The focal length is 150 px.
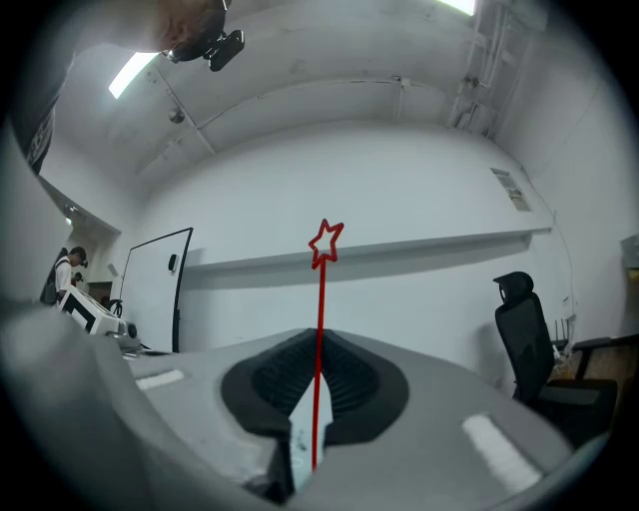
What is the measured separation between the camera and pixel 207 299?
39.11 inches

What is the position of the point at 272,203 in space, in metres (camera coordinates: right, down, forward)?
(-0.353, -0.361, 1.037)

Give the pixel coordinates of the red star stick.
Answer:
(322, 290)

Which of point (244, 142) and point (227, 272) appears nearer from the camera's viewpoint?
point (227, 272)

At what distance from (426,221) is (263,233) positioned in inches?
41.82

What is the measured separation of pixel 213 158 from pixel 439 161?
2.57m

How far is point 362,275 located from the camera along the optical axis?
3.028ft

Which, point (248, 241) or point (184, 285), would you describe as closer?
point (248, 241)

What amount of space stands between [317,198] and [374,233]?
455 millimetres

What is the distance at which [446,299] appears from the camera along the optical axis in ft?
2.58

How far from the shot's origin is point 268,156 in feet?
4.25

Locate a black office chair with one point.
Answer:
(526, 335)

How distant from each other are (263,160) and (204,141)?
1.00 meters

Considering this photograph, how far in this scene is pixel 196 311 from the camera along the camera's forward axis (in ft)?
3.17

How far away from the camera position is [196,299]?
1.00m

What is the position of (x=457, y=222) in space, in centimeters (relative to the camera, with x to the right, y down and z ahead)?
(92.7, -20.8, 80.0)

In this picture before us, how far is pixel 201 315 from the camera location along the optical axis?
0.95 metres

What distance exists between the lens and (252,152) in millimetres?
1383

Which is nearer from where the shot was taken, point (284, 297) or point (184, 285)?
point (284, 297)
